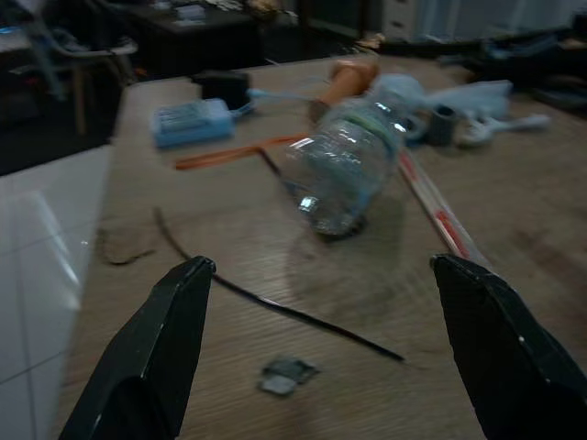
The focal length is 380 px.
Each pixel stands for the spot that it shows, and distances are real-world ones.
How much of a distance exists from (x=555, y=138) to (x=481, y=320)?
14.04 inches

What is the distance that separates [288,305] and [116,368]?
159 millimetres

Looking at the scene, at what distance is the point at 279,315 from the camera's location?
0.703 feet

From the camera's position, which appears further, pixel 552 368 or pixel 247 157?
pixel 247 157

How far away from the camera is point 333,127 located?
0.822 feet

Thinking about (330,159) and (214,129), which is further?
(214,129)

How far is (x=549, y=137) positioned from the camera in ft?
1.185

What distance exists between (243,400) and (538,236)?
0.216 m

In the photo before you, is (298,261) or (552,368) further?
(298,261)

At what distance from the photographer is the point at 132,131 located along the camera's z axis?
41.0 cm

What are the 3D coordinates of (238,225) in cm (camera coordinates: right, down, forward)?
(-4.5, 0.5, 27.7)

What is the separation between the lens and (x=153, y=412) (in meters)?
0.068

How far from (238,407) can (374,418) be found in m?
0.062

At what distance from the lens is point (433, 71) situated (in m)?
0.524

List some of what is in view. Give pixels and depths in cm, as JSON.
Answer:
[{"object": "bottle", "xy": [343, 169], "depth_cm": 24.4}]

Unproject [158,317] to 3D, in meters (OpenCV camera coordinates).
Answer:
(-0.028, 0.020, 0.074)

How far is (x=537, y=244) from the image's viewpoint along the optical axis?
24.8 cm

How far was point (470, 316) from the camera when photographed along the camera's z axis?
0.087 m
